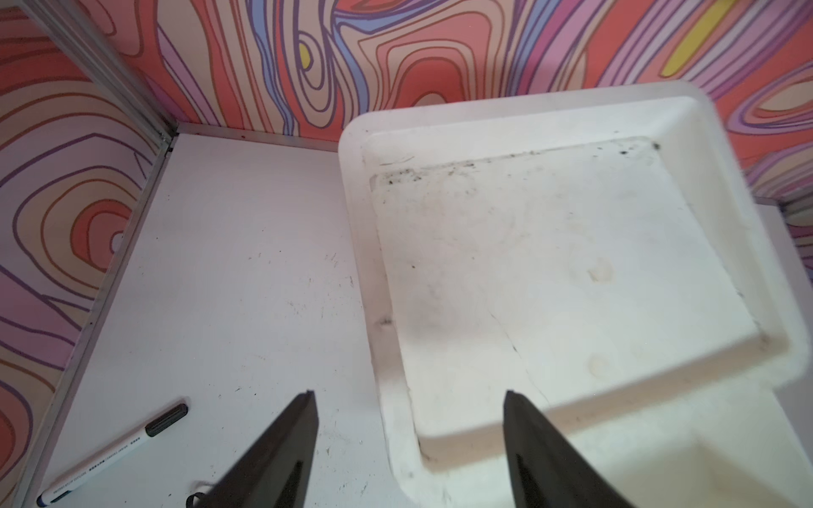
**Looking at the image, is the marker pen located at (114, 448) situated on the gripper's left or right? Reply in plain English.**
With respect to the fingers, the marker pen located at (114, 448) is located on the left.

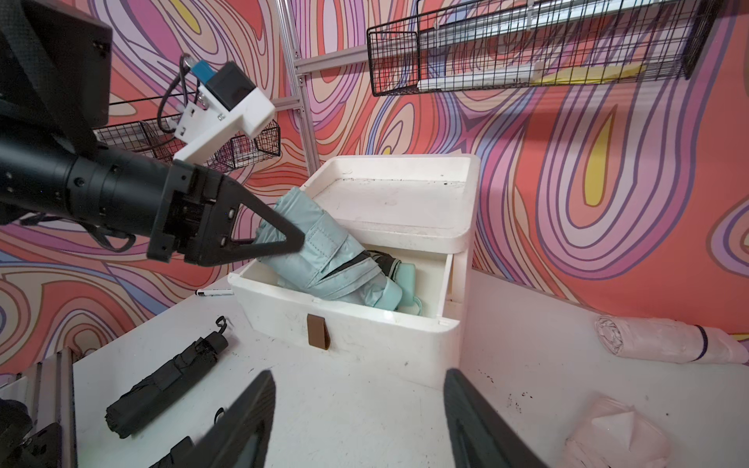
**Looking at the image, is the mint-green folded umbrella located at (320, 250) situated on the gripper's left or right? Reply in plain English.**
With respect to the fingers, the mint-green folded umbrella located at (320, 250) is located on the left.

